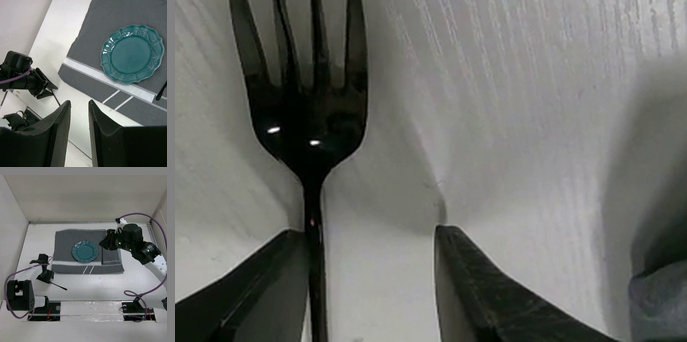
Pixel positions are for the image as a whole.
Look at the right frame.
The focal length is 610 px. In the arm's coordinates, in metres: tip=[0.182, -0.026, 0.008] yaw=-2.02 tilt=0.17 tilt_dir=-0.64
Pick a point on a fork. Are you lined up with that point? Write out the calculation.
Fork: pixel (306, 123)
Going straight down, the gripper lands at: (367, 225)
Error right in the picture ≈ -0.011 m
Error up in the picture ≈ 0.037 m
Picture right, in the arm's axes = (cos(yaw), sin(yaw)) = (cos(-2.02), sin(-2.02)) = (-0.434, -0.901)
Picture up, in the arm's axes = (-sin(yaw), cos(yaw)) = (0.901, -0.434)
Move = error right · picture right + error up · picture up = -0.011 · (-0.434, -0.901) + 0.037 · (0.901, -0.434) = (0.038, -0.006) m
New position = tip + move = (0.182, -0.026) + (0.038, -0.006) = (0.220, -0.032) m
Distance to move = √(0.038² + (-0.006)²) = 0.038 m
Lined up (within 0.02 m)? 0.038 ≥ 0.02, so no
